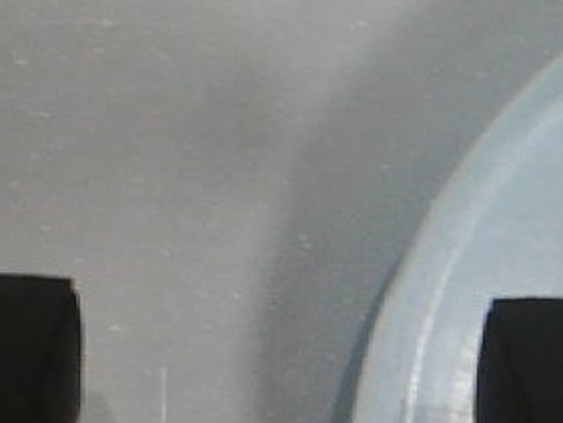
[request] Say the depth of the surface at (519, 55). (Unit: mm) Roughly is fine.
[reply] Around 183mm.
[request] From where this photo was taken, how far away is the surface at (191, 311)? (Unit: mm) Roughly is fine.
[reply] Around 181mm.
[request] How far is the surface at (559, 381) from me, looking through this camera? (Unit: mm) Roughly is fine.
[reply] Around 98mm.
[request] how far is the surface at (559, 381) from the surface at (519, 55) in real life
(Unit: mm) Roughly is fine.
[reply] Around 98mm.
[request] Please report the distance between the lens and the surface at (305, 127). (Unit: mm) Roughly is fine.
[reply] Around 179mm.
